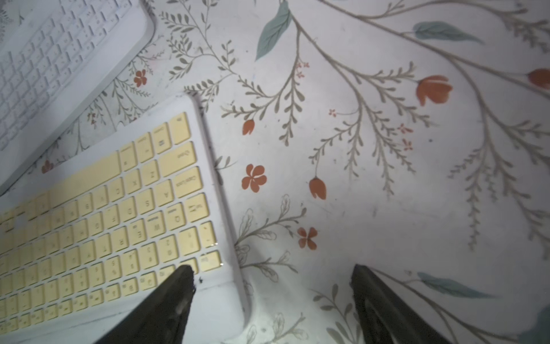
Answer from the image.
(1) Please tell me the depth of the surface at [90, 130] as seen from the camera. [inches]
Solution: It's 6.7 inches away.
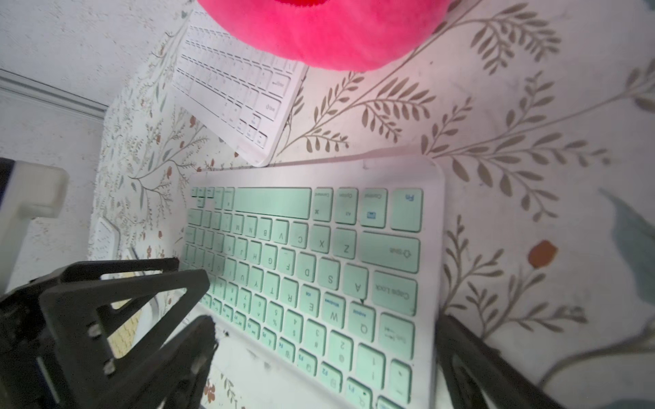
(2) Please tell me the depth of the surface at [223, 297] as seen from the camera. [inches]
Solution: It's 7.5 inches away.
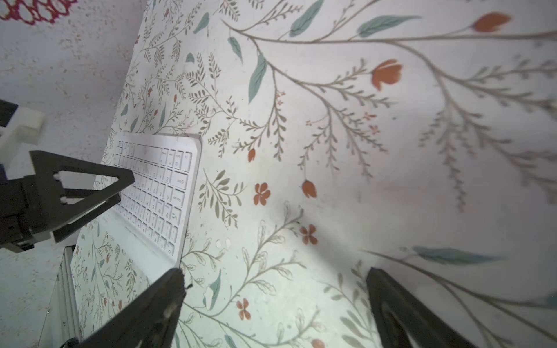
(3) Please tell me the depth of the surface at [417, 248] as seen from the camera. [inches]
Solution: It's 3.6 inches away.
